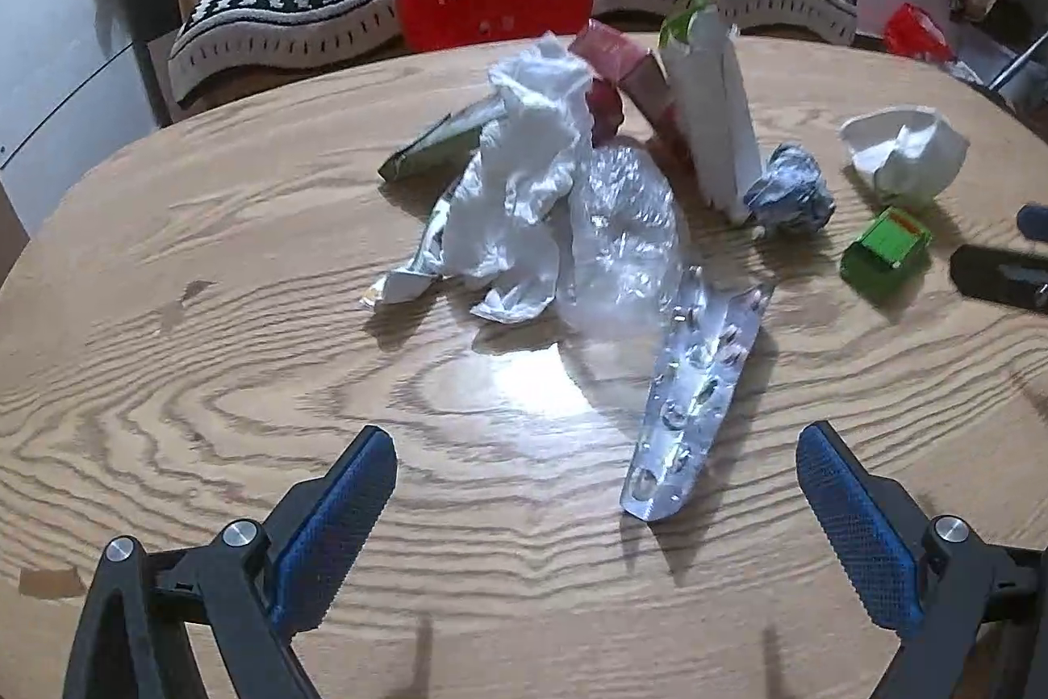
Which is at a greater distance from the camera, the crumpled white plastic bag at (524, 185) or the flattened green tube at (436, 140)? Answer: the flattened green tube
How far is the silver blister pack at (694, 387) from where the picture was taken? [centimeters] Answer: 16.2 centimeters
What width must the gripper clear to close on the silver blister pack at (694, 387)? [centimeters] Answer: 2.8 centimeters
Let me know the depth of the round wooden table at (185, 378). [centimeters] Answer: 17.2 centimeters
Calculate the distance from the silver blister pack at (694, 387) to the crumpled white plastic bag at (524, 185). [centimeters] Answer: 10.4 centimeters
